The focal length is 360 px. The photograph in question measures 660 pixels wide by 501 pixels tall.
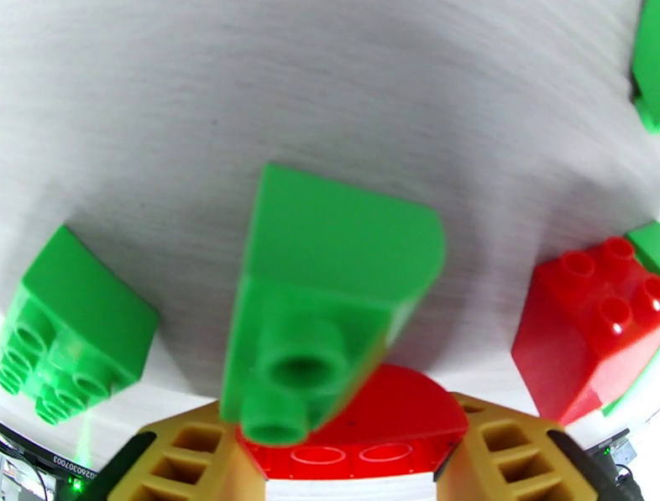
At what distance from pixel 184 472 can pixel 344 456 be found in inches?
1.71

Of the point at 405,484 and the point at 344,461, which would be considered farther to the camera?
the point at 405,484

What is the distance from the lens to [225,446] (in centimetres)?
6.2

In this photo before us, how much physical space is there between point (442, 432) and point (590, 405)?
0.04 meters

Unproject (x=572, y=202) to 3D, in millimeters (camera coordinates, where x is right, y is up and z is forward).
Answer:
(55, 11, 66)

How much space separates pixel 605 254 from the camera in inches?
2.70

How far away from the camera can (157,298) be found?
0.07 m

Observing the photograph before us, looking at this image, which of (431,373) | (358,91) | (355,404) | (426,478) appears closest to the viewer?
(358,91)

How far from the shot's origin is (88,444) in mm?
121

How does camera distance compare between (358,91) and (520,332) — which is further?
(520,332)

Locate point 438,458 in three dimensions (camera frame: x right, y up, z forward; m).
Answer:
(0.027, -0.052, 0.074)

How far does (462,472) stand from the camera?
5.9cm

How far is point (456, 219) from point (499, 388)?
8.0cm

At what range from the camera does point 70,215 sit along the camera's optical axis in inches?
2.19

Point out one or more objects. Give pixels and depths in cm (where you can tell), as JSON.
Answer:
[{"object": "counter", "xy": [328, 97], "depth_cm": 5.0}, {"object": "red rounded brick", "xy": [353, 420], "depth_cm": 6.7}, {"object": "green sloped brick", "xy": [328, 282]}, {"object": "red studded brick", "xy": [593, 320], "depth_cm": 5.8}]

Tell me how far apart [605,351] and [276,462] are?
85mm

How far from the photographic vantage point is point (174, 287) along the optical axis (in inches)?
2.69

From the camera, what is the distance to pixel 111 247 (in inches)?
2.40
